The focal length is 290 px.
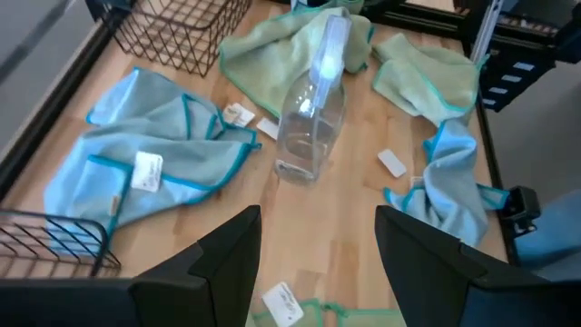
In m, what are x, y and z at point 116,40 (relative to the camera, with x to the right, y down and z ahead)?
(-0.325, -0.232, 0.537)

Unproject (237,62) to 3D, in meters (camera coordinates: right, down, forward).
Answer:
(-0.105, -0.197, 0.556)

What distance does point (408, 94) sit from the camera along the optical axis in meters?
0.538

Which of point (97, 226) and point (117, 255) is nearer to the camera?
point (97, 226)

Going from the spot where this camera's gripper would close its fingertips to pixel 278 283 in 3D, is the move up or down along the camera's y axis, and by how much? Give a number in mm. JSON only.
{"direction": "down", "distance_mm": 136}

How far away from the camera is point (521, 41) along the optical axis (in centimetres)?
68.9

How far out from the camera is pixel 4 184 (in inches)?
15.51

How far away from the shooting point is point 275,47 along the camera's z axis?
0.570 metres

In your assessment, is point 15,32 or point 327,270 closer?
point 327,270

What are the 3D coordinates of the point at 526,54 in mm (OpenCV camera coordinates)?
(560, -269, 696)

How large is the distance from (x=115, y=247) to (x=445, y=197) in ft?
1.511

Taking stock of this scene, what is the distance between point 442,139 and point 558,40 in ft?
1.655

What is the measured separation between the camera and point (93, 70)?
51.2 centimetres

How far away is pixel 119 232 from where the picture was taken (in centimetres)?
39.4

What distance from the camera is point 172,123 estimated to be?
17.65 inches

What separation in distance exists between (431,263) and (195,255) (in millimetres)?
56

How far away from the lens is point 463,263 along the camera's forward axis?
0.063 meters

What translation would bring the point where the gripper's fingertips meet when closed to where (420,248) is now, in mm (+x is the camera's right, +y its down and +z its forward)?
(23, 2, -34)

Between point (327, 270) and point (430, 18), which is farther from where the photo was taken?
point (430, 18)

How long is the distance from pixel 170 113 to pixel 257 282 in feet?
0.932

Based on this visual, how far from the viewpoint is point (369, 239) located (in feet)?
1.420

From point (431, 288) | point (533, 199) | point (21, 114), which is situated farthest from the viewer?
point (21, 114)

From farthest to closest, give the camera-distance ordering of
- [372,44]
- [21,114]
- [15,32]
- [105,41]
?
[15,32] → [21,114] → [372,44] → [105,41]

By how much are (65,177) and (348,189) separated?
1.304 feet

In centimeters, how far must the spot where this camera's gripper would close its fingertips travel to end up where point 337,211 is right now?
34.6

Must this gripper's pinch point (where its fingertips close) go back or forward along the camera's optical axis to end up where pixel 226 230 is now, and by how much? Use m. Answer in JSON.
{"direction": "back", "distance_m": 0.027}

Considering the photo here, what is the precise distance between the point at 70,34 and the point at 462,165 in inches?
81.23
